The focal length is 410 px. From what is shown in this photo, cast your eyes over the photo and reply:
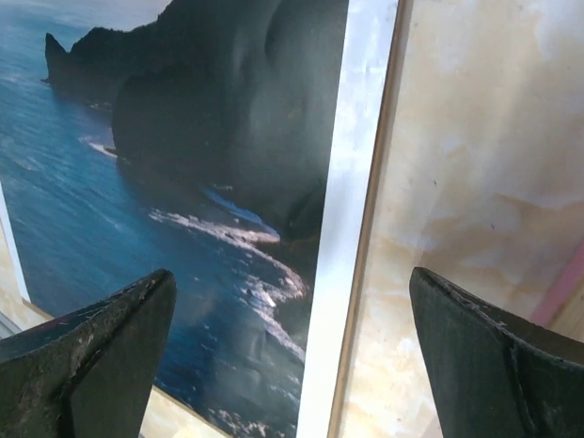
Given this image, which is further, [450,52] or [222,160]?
[222,160]

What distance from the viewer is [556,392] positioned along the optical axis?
0.064m

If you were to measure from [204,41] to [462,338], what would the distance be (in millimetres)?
143

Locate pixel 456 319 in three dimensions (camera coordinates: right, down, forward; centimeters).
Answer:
(4.3, 2.6, 10.5)

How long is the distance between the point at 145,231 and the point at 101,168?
4.4 centimetres

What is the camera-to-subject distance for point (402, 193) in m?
0.144

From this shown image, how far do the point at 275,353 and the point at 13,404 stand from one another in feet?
0.494

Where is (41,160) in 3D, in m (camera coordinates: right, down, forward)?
(-0.161, -0.038, 0.265)

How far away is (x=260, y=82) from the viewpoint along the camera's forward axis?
6.16 inches

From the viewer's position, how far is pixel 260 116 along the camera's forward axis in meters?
0.162

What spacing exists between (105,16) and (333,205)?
0.455 feet

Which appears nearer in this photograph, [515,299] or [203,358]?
[515,299]

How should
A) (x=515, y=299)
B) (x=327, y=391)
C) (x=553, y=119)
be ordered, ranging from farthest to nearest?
(x=327, y=391) → (x=515, y=299) → (x=553, y=119)

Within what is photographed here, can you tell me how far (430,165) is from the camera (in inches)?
5.32

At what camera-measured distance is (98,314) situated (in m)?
0.097

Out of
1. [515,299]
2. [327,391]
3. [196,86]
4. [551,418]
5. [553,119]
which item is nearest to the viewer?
[551,418]

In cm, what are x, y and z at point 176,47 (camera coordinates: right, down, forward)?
(-4.9, -7.3, 17.3)

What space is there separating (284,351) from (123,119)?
142mm

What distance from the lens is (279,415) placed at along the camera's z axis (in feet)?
0.728

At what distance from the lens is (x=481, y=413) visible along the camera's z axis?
9.0 centimetres

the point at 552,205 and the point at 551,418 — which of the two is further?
the point at 552,205

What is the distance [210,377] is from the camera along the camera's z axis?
24.5 cm

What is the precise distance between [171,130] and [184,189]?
2.9 centimetres
